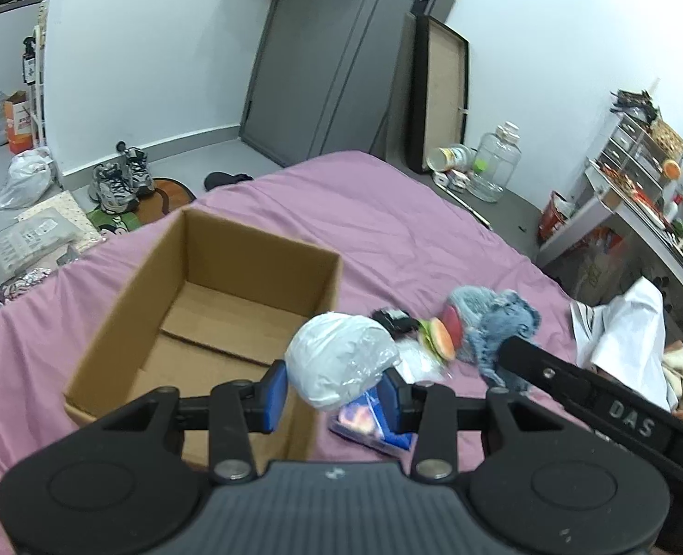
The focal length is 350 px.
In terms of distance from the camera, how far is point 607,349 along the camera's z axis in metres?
0.399

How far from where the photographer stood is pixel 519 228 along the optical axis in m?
0.814

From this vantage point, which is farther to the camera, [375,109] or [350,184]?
[375,109]

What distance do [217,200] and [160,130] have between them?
3.564 ft

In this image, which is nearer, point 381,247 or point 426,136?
point 381,247

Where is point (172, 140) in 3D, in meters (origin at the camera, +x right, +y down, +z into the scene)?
(-0.725, -0.599, 1.279)

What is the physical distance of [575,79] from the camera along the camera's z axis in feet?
2.408

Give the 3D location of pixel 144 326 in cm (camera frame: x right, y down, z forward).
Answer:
(-16.6, 4.1, 25.5)

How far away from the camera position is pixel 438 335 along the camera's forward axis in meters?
0.342

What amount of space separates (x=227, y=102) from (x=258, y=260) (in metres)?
1.435

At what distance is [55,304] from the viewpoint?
259mm

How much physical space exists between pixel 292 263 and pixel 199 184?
1.117m

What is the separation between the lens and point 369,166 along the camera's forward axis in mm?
660

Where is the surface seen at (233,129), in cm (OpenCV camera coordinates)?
(-53.2, -73.9, 154.1)

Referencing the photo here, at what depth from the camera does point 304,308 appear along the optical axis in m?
0.352

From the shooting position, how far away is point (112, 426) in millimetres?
69

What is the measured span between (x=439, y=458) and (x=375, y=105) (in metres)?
1.310

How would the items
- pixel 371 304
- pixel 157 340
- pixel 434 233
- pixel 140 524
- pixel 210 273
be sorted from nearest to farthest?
pixel 140 524
pixel 157 340
pixel 210 273
pixel 371 304
pixel 434 233

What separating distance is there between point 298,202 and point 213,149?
3.958ft

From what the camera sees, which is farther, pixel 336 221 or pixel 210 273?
pixel 336 221

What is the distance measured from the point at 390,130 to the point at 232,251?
605 millimetres

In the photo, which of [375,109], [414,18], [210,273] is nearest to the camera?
[210,273]

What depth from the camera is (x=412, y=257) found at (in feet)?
1.638
